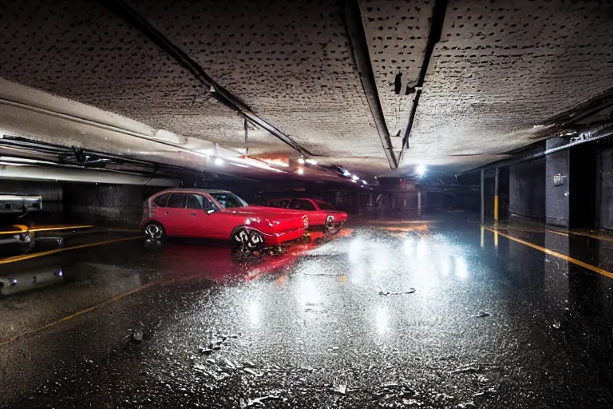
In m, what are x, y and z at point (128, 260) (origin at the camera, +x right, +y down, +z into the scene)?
(-3.90, 1.22, 7.37)

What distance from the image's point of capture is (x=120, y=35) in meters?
3.12

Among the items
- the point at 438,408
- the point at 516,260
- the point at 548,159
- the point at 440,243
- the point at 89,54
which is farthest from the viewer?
the point at 548,159

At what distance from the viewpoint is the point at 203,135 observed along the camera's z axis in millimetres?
8133

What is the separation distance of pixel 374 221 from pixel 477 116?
41.4 ft

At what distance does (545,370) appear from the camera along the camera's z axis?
105 inches

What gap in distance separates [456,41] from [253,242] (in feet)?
23.8

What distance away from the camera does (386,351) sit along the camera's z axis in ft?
10.0

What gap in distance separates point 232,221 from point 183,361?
6648 millimetres

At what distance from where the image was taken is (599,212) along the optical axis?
11328mm

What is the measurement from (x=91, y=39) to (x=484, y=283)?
594cm

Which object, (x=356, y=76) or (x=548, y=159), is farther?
(x=548, y=159)

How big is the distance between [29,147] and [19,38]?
6.59 metres

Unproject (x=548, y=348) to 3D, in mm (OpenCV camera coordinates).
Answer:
(2192, 1304, 3035)

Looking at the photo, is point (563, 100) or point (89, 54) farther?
point (563, 100)

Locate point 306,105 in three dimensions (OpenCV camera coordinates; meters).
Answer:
(0.01, -1.59, 5.43)

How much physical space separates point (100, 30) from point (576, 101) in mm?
6584

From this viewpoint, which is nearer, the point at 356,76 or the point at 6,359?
the point at 6,359

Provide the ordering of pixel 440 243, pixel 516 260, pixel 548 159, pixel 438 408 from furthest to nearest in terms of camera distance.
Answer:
1. pixel 548 159
2. pixel 440 243
3. pixel 516 260
4. pixel 438 408

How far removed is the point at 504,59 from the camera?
3.64 meters

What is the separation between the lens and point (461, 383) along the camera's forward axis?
2545mm

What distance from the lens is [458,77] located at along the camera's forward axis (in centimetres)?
415

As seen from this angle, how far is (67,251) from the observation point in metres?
8.41
